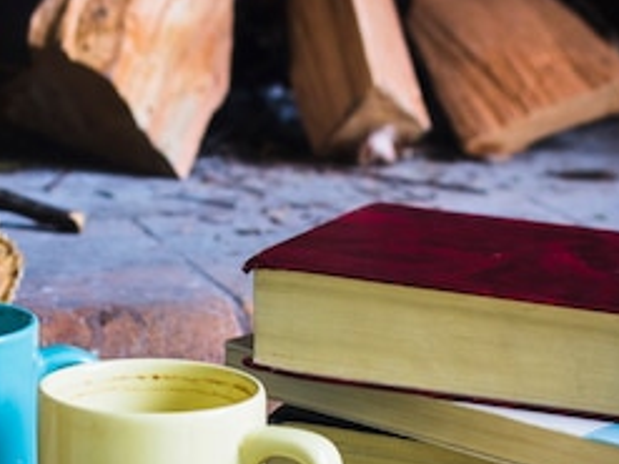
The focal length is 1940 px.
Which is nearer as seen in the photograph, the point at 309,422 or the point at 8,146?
the point at 309,422

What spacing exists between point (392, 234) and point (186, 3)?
0.99 metres

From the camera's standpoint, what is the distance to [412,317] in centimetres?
84

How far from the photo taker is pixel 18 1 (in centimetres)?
223

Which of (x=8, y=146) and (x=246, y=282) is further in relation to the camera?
(x=8, y=146)

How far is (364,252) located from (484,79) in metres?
1.16

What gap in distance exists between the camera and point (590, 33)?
212 cm

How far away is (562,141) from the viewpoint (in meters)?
2.12

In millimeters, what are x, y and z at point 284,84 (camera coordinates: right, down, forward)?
(-28, -168, 2201)

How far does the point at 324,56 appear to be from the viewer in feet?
6.39

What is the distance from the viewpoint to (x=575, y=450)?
0.80 meters

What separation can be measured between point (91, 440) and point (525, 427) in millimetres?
187

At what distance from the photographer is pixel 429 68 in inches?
80.3

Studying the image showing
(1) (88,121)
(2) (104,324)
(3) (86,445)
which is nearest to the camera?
(3) (86,445)

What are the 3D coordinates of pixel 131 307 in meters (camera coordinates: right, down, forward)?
(-0.13, 0.06, 1.44)

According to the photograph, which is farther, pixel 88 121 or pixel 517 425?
pixel 88 121

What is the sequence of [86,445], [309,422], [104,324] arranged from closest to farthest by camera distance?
1. [86,445]
2. [309,422]
3. [104,324]

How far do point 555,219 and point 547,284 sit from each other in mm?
909

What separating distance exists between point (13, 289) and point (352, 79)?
58 cm

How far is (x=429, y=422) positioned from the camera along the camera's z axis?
2.78 ft

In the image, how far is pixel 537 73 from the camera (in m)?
2.04

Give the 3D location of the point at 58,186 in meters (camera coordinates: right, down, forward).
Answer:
(-0.24, -0.04, 1.85)

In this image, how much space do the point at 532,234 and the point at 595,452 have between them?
0.18 metres
